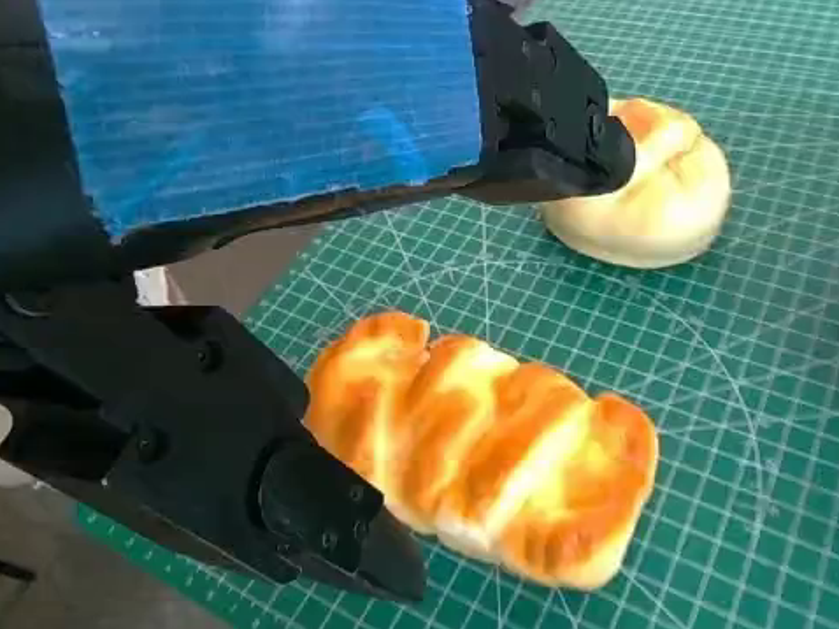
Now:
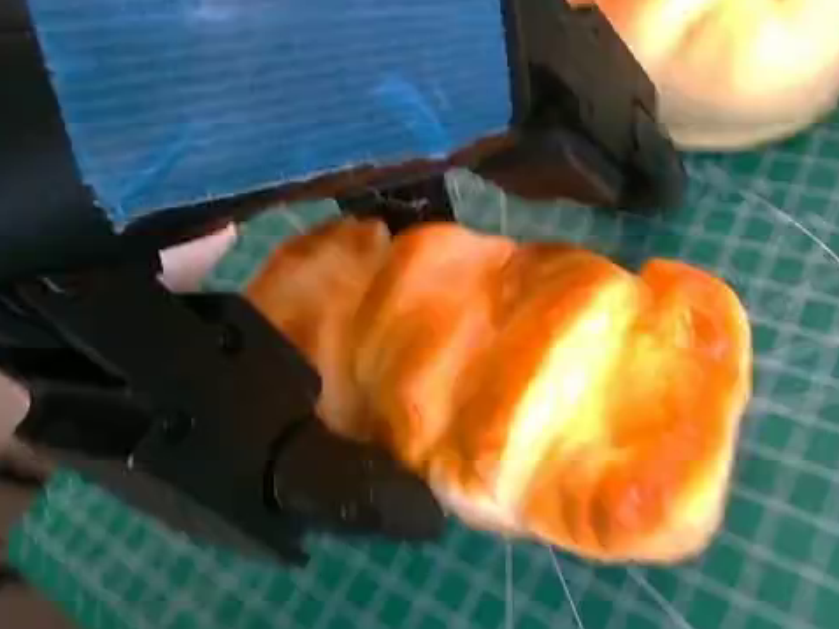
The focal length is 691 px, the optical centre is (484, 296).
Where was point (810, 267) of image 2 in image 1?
[688, 348]
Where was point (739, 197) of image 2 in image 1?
[648, 302]
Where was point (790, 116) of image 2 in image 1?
[681, 253]
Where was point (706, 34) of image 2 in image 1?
[636, 198]
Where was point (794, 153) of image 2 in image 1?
[682, 277]
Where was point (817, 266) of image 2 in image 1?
[693, 347]
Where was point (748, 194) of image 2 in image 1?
[653, 299]
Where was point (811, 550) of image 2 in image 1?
[684, 514]
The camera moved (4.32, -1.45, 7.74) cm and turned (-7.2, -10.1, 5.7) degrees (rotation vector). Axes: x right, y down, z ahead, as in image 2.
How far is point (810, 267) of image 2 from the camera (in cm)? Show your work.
Same point in image 1: (688, 348)
Lens distortion: small
Corrected for the turn = (688, 348) rotated by (7.2, 10.1, -5.7) degrees = (829, 233)
Shift in y = 233 - 267 = -34 px
Pixels from centre = 233 - 296 = -63 px
Depth = (focal length · move down - pixels from centre · move ahead) / shift = (691 · (-1.45) - (-63) · 7.74) / (-34) = (-1001.95 - (-487.62)) / (-34) = -514.33 / (-34) = 15.1 cm
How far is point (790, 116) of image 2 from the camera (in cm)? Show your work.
Same point in image 1: (681, 253)
Lens distortion: small
Corrected for the turn = (681, 253) rotated by (7.2, 10.1, -5.7) degrees = (816, 131)
Shift in x = 816 - 790 = 26 px
Pixels from centre = 816 - 484 = 332 px
Depth = (focal length · move right - pixels from centre · move ahead) / shift = (691 · 4.32 - 332 · 7.74) / 26 = (2985.12 - 2569.68) / 26 = 415.44 / 26 = 16.0 cm
